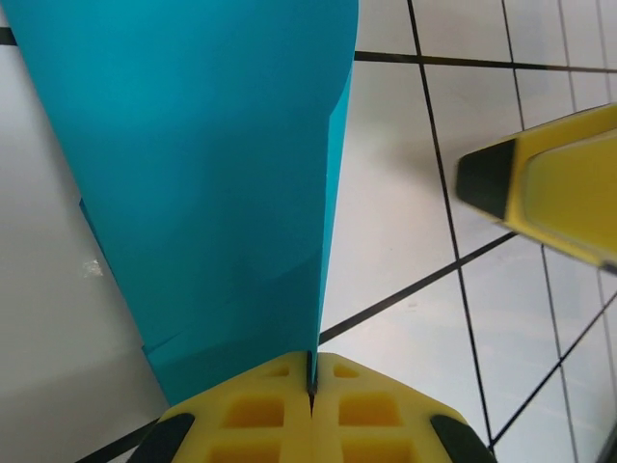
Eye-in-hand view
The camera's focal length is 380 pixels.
the point at column 471, row 40 camera range = 21 centimetres.
the paper plane @ column 212, row 174 camera range = 10 centimetres.
the point at column 221, row 73 camera range = 11 centimetres.
the point at column 535, row 405 camera range = 23 centimetres.
